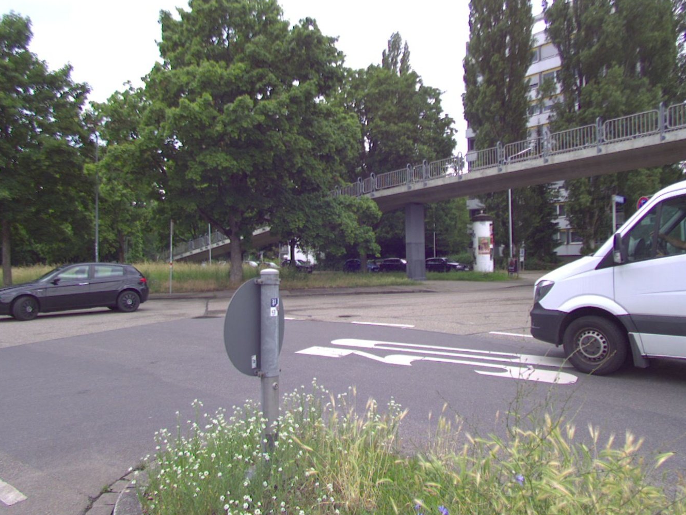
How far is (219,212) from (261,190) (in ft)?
27.1

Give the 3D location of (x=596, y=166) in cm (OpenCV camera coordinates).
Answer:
(1059, -370, 2181)

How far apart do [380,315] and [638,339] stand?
723 centimetres

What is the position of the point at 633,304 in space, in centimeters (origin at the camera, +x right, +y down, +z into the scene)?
(331, 52, 599)

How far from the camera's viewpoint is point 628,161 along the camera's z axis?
20.9 metres

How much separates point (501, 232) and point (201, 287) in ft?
104

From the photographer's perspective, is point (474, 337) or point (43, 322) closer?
point (474, 337)

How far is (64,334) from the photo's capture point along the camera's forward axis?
1040cm

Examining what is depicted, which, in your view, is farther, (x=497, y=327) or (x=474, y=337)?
(x=497, y=327)

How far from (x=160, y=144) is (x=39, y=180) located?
9.76 m

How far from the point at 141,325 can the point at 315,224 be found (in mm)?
12866

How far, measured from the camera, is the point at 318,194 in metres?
24.8

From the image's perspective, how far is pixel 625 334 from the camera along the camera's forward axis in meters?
6.08

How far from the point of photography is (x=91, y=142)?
20699 millimetres

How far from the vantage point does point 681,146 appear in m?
19.5

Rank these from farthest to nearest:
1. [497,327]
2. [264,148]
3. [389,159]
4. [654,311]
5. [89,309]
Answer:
[389,159]
[264,148]
[89,309]
[497,327]
[654,311]

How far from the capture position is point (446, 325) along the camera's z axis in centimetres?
1090

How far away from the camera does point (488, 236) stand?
36.1m

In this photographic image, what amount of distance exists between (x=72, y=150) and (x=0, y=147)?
4.92 m

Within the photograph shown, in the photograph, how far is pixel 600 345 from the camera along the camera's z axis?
6253mm

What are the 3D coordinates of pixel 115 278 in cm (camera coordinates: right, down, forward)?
(-640, 57, 1430)

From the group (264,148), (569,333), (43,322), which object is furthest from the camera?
(264,148)
